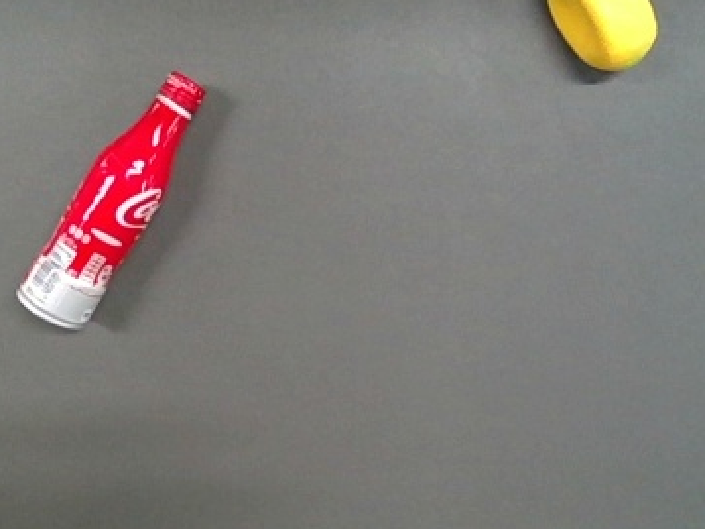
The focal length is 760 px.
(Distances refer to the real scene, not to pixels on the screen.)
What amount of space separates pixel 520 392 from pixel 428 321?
0.281 feet

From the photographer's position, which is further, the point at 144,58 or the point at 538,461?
the point at 538,461

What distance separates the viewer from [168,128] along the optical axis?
19.41 inches

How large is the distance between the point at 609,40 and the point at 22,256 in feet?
1.388

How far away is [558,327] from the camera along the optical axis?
0.559 meters

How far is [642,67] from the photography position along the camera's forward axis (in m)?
0.548

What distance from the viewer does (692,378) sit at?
0.569 metres

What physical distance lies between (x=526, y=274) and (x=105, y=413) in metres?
0.323

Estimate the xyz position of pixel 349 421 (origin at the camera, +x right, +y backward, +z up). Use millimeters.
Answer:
(-3, -555, -116)

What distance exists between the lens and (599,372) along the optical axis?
564 millimetres

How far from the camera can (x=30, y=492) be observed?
1.786ft

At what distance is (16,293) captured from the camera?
1.750 feet

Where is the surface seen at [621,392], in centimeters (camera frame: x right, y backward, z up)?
(19.3, -56.6, -9.3)

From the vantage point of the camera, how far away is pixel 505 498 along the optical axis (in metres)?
0.568

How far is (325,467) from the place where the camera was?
1.828 feet

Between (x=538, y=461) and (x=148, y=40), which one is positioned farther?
(x=538, y=461)

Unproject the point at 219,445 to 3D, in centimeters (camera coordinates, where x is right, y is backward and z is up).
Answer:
(-9.9, -55.1, -13.4)

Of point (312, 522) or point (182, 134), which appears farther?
point (312, 522)

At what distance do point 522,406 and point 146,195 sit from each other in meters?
0.306

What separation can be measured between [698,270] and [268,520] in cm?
35.8

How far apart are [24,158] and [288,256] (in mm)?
203
